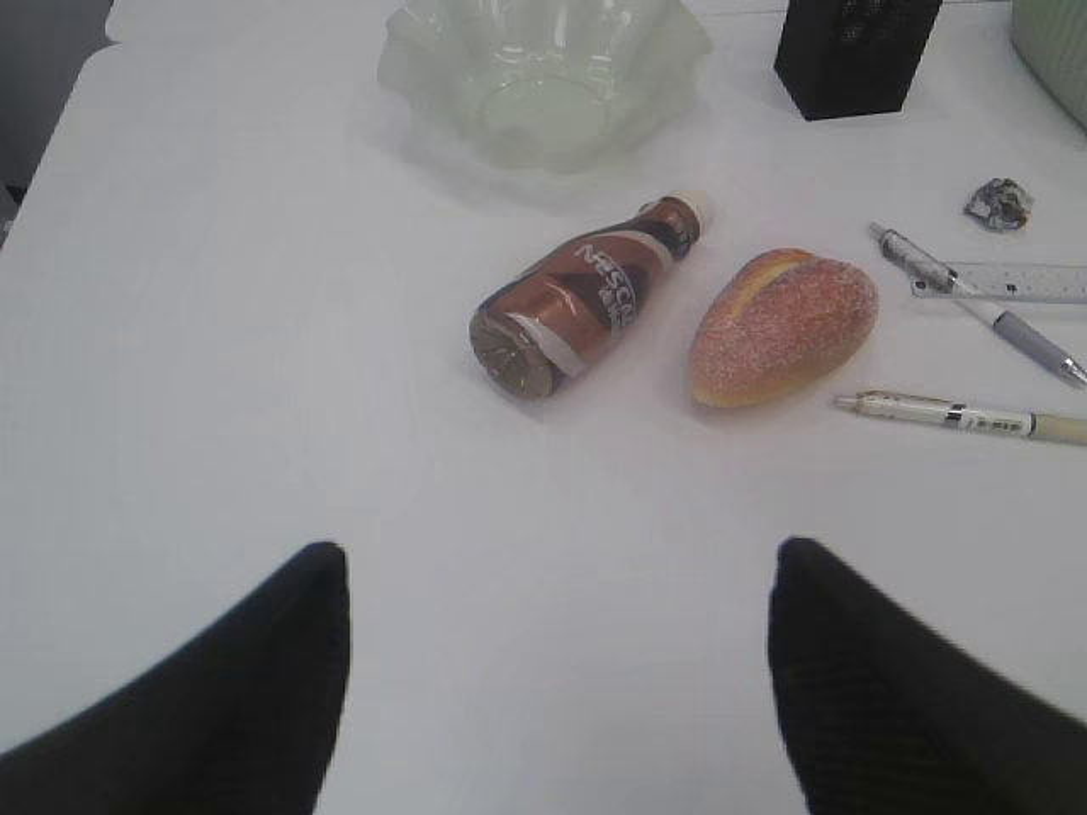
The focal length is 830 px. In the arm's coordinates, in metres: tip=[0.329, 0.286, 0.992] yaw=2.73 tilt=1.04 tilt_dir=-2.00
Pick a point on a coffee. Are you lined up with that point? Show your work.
Coffee: pixel (578, 306)
Where the gripper would land, going straight down: below the picture
Offset right in the picture ≈ 0.018 m
Offset up in the picture ≈ 0.231 m
Picture right, in the arm's axes = (cos(yaw), sin(yaw)) = (cos(2.73), sin(2.73)) = (-0.916, 0.400)
Picture up, in the arm's axes = (-sin(yaw), cos(yaw)) = (-0.400, -0.916)
Move = offset right * picture right + offset up * picture up = 0.018 * (-0.916, 0.400) + 0.231 * (-0.400, -0.916) = (-0.109, -0.204) m
New position = tip + move = (0.329, 0.286) + (-0.109, -0.204) = (0.220, 0.082) m
Distance to move = sqrt((-0.109)^2 + (-0.204)^2) = 0.231 m
Lined up (within 0.02 m)? 0.231 >= 0.02, so no
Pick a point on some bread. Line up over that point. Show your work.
Bread: pixel (783, 328)
Where the gripper would land, going straight down: below the picture
Offset right in the picture ≈ 0.113 m
Offset up in the picture ≈ 0.215 m
Picture right, in the arm's axes = (cos(yaw), sin(yaw)) = (cos(2.73), sin(2.73)) = (-0.916, 0.400)
Picture up, in the arm's axes = (-sin(yaw), cos(yaw)) = (-0.400, -0.916)
Move = offset right * picture right + offset up * picture up = 0.113 * (-0.916, 0.400) + 0.215 * (-0.400, -0.916) = (-0.190, -0.152) m
New position = tip + move = (0.329, 0.286) + (-0.190, -0.152) = (0.139, 0.134) m
Distance to move = sqrt((-0.190)^2 + (-0.152)^2) = 0.243 m
Lined up to begin with (within 0.02 m)? 0.243 >= 0.02, so no
